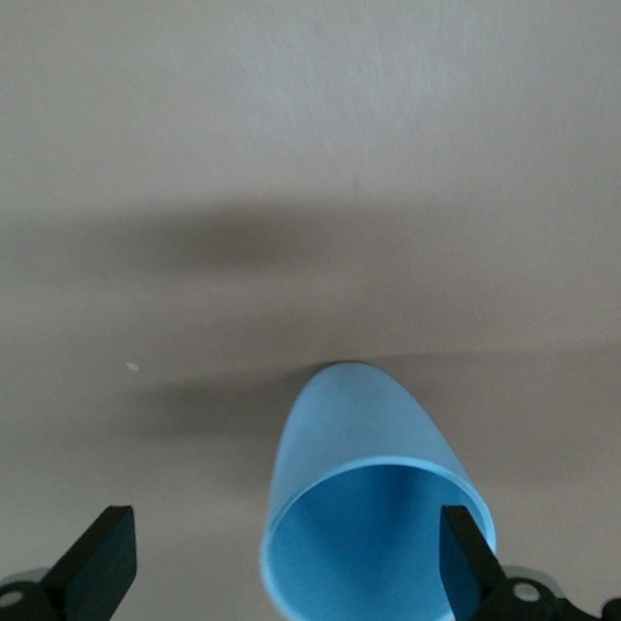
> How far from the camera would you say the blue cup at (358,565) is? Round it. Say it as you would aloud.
twenty-one centimetres
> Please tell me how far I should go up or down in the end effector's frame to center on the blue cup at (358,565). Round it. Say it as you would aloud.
down four centimetres
